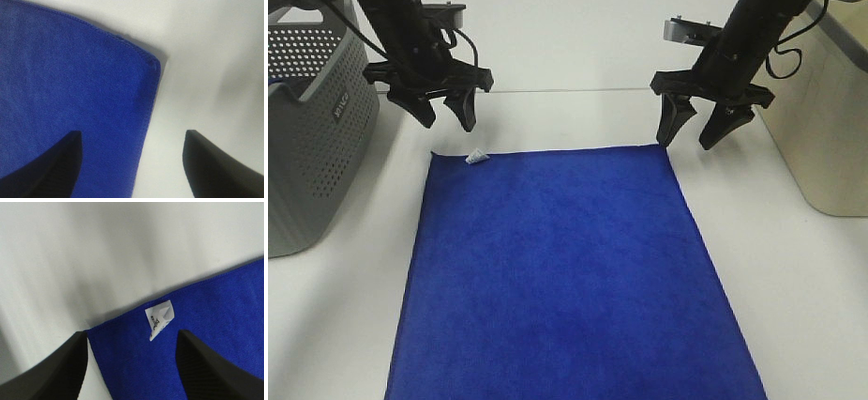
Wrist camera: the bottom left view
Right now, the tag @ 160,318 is 0.056 meters from the gripper tips.
